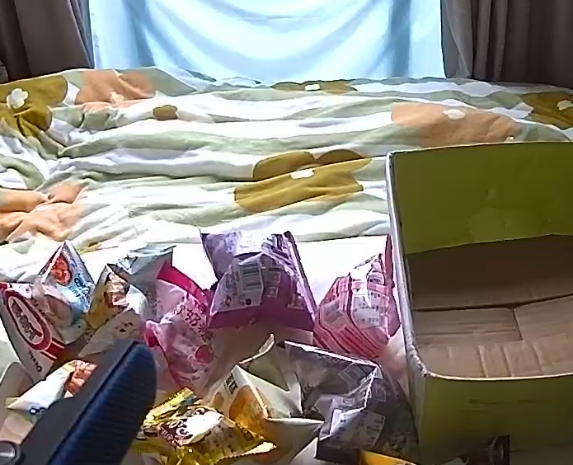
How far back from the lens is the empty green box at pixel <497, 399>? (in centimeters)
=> 28.7 centimeters or so.
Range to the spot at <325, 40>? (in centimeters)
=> About 154.3 centimeters from the camera.
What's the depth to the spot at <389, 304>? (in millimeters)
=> The depth is 402 millimeters.
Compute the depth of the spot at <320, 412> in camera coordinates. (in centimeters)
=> 34.7 centimeters, roughly.
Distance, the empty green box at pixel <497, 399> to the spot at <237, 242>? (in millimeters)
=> 274 millimeters or so.
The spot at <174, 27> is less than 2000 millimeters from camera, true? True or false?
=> true
